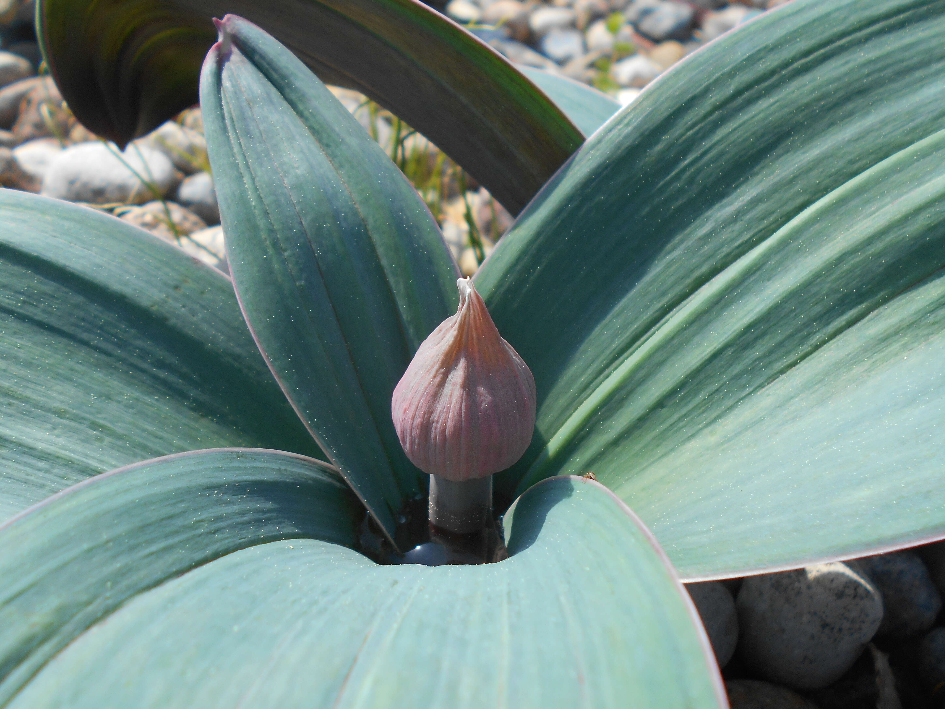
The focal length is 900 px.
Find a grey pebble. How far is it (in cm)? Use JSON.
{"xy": [806, 623], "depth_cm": 26.4}
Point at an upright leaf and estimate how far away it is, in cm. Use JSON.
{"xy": [325, 253], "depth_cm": 21.5}
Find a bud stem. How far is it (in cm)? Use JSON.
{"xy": [460, 504], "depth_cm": 20.7}
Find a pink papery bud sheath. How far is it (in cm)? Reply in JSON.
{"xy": [465, 397], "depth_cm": 17.9}
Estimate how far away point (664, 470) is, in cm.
19.9
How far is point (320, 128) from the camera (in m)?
0.221
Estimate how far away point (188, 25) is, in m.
0.278
